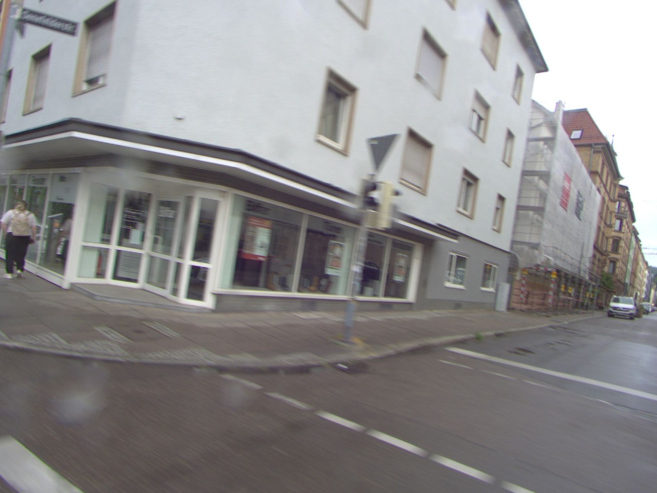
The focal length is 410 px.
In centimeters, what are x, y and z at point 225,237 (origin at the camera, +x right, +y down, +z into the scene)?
(-198, -17, 777)

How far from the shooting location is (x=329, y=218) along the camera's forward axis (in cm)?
1010

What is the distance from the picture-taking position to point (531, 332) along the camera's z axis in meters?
14.7

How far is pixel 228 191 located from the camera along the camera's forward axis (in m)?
7.76

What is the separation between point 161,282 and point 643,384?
10389 mm

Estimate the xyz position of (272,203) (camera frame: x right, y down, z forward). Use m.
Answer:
(-1.20, -0.88, 8.63)

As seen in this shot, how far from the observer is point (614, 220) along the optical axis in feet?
173

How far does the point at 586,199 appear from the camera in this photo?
107 feet

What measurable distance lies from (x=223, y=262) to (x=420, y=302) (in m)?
8.74

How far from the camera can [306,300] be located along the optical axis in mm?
9880

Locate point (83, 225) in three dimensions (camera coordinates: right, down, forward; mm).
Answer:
(-4978, -400, 8143)

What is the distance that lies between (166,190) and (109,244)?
3278 millimetres

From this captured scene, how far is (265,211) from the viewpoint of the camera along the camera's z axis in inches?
333

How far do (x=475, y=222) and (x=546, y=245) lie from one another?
333 inches

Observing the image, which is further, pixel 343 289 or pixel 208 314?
pixel 343 289

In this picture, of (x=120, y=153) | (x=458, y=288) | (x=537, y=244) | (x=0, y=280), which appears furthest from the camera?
(x=537, y=244)

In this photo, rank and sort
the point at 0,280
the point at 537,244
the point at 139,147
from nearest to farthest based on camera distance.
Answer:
the point at 139,147 → the point at 0,280 → the point at 537,244

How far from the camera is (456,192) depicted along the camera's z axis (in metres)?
16.0

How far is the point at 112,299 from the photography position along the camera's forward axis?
24.1 feet

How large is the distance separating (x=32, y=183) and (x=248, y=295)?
6.55m

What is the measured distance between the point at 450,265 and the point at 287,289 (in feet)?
35.2

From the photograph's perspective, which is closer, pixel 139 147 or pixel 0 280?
pixel 139 147

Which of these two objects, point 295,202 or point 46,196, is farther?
point 46,196
